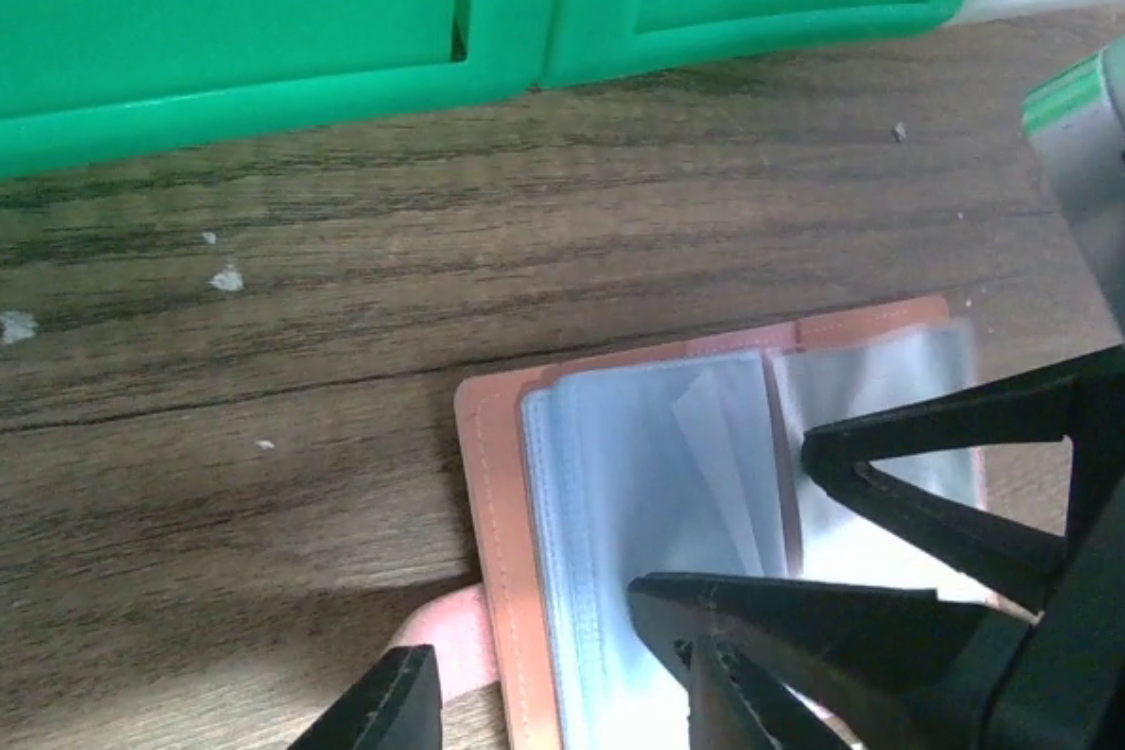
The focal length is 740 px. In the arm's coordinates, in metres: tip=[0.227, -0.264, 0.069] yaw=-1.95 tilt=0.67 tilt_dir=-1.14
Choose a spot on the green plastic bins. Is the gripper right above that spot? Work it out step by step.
Green plastic bins: at (235, 55)
Going straight down, the gripper lands at: (421, 602)
Gap right in the picture ≈ -0.038 m
Gap up in the picture ≈ 0.085 m
Picture right, in the arm's axes = (cos(yaw), sin(yaw)) = (cos(-1.95), sin(-1.95)) = (-0.370, -0.929)
Picture up, in the arm's axes = (-sin(yaw), cos(yaw)) = (0.929, -0.370)
Move = gap right * picture right + gap up * picture up = -0.038 * (-0.370, -0.929) + 0.085 * (0.929, -0.370) = (0.093, 0.004) m
Goal = tip + move = (0.227, -0.264) + (0.093, 0.004) = (0.320, -0.260) m
Length of the move = sqrt(0.093^2 + 0.004^2) = 0.093 m
Lined up (within 0.02 m)? 0.093 >= 0.02, so no
